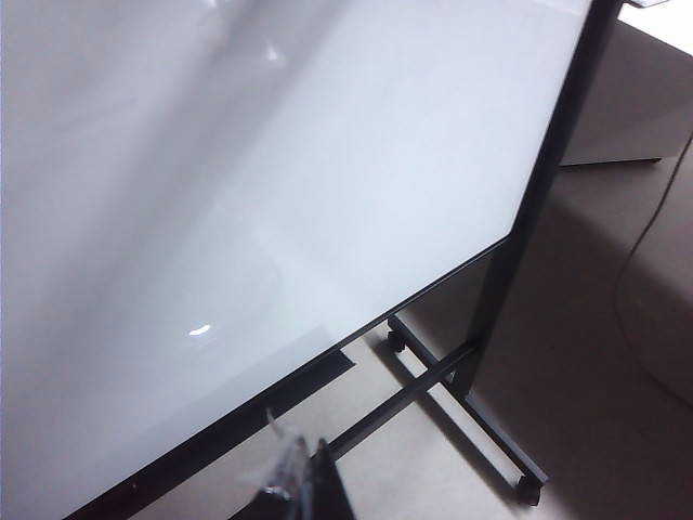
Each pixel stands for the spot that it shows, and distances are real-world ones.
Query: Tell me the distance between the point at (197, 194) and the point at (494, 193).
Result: ~38.9 centimeters
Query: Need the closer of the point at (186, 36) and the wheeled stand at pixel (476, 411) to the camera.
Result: the point at (186, 36)
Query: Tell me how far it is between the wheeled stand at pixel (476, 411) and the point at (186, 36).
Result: ~108.1 centimeters
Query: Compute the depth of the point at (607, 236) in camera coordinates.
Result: ~163.6 centimeters
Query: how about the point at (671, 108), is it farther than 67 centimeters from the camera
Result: yes
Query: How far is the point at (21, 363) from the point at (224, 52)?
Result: ~25.1 centimeters
